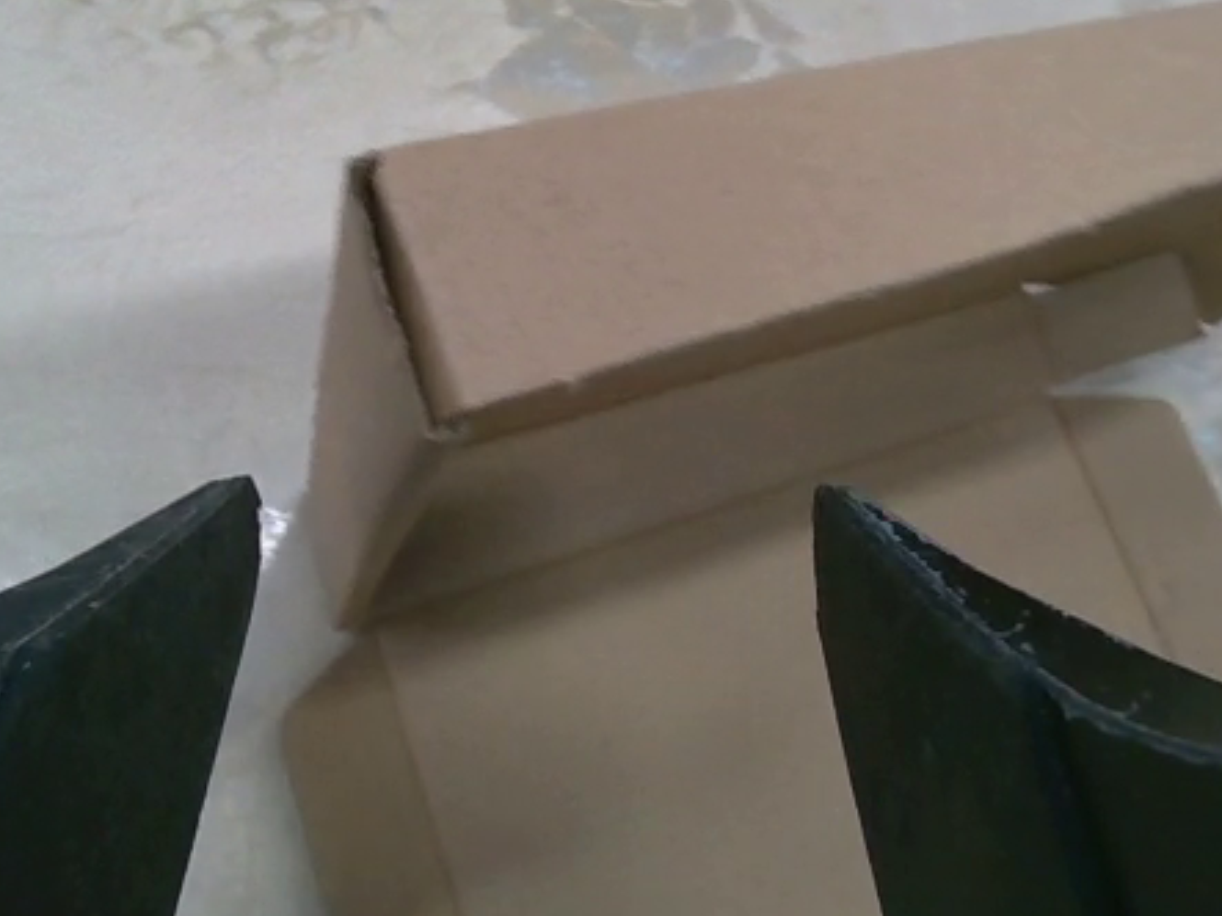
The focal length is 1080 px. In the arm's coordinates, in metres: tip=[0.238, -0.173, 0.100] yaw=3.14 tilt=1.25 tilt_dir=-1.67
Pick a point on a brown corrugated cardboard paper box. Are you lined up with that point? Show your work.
Brown corrugated cardboard paper box: pixel (624, 324)
Where the gripper would land if lowered straight down: (434, 601)
Error right in the image ≈ -0.001 m
Error up in the image ≈ 0.009 m
Image right, in the arm's axes = (cos(yaw), sin(yaw)) = (cos(3.14), sin(3.14)) = (-1.000, 0.002)
Image up, in the arm's axes = (-sin(yaw), cos(yaw)) = (-0.002, -1.000)
Move = error right * image right + error up * image up = -0.001 * (-1.000, 0.002) + 0.009 * (-0.002, -1.000) = (0.001, -0.009) m
Target = tip + move = (0.238, -0.173) + (0.001, -0.009) = (0.239, -0.182) m
Distance to move = sqrt(0.001^2 + (-0.009)^2) = 0.009 m
Lined up (within 0.02 m)? 0.009 < 0.02, so yes
